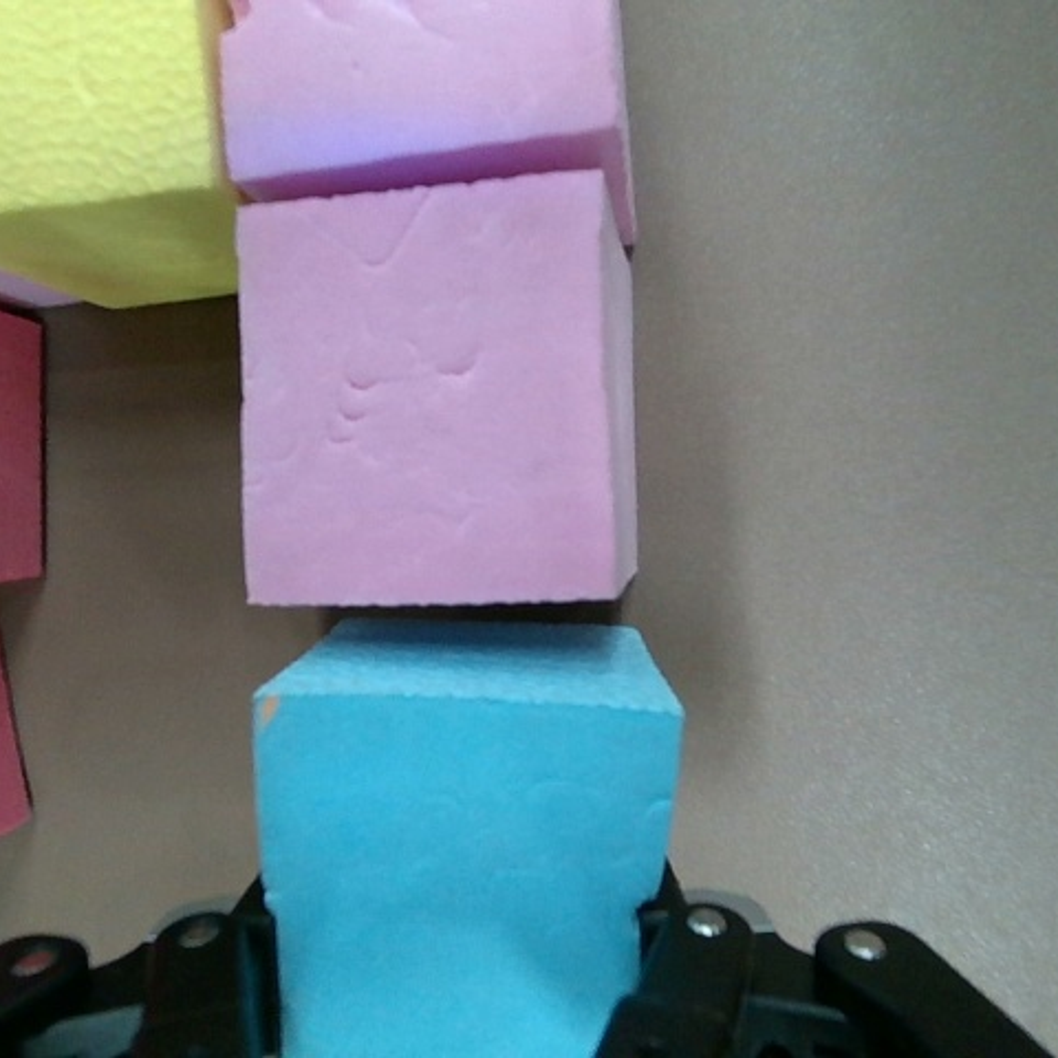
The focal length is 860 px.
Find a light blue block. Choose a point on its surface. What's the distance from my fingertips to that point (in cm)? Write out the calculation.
Where the fingertips would meet: pixel (475, 843), depth ≈ 16.4 cm
Light blue block: pixel (466, 781), depth ≈ 11.3 cm
Ahead = object depth − fingertip depth = 11.3 − 16.4 = -5.1 cm
Right of the fingertips ≈ 0.2 cm
Down from the fingertips ≈ -2.7 cm
Total distance = √(ahead² + right² + down²) = √((-5.1)² + 0.2² + (-2.7)²) = 5.8 cm
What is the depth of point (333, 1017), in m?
0.119
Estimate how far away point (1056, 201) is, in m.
0.165
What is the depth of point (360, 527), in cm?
13.1
